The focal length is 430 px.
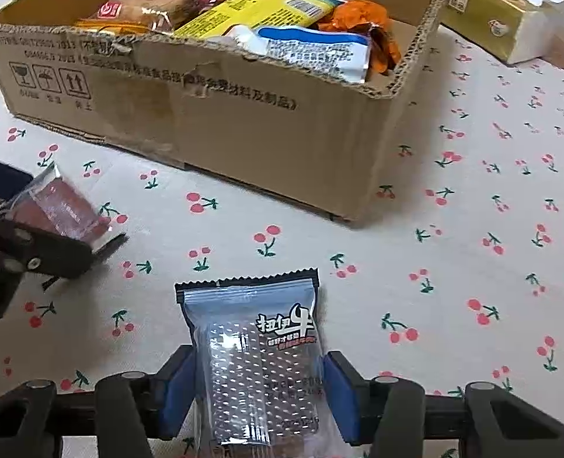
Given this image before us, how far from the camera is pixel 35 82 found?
0.718 ft

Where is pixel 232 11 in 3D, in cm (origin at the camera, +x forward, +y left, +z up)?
(28.2, 3.3, 15.6)

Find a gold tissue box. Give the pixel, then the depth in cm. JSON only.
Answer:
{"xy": [492, 9], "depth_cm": 32.3}

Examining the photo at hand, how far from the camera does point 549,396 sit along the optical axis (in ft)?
0.534

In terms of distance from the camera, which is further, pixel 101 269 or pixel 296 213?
pixel 296 213

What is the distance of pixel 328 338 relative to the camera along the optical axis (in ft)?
0.583

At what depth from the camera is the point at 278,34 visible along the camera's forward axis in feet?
0.883

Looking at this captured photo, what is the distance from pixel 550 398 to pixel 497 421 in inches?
4.82

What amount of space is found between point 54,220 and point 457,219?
206mm

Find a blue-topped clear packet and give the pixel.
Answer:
(259, 360)

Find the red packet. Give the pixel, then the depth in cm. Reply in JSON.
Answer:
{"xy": [59, 208], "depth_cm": 19.2}

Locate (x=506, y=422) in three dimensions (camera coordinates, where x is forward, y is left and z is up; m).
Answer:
(0.075, -0.047, -0.039)

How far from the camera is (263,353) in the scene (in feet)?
0.462

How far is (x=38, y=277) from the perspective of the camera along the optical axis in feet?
0.612

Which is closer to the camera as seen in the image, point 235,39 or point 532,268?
point 532,268

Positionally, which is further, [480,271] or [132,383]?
[480,271]

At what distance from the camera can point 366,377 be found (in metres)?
0.168

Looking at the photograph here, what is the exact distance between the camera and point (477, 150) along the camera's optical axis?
0.851 ft

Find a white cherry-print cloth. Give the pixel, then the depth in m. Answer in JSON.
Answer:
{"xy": [509, 237], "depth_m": 0.218}

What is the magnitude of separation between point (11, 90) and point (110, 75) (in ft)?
0.341

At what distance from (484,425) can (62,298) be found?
17.9cm
